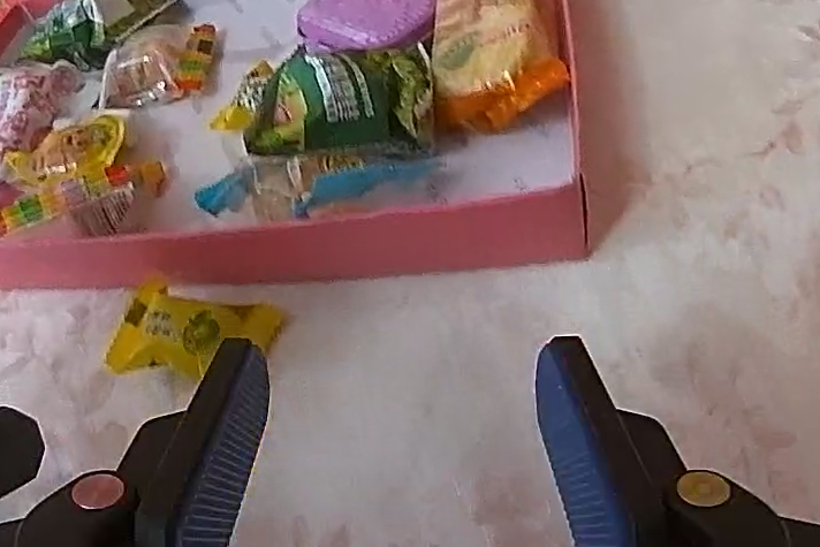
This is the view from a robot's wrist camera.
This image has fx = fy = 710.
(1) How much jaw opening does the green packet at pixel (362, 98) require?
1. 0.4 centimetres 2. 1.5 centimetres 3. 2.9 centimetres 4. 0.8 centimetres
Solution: 3. 2.9 centimetres
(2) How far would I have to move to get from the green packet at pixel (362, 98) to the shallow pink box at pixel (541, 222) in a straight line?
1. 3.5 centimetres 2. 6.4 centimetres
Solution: 2. 6.4 centimetres
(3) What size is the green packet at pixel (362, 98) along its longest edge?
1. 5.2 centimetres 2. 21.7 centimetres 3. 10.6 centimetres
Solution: 1. 5.2 centimetres
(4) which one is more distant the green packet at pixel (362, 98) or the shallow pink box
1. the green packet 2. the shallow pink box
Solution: 1. the green packet
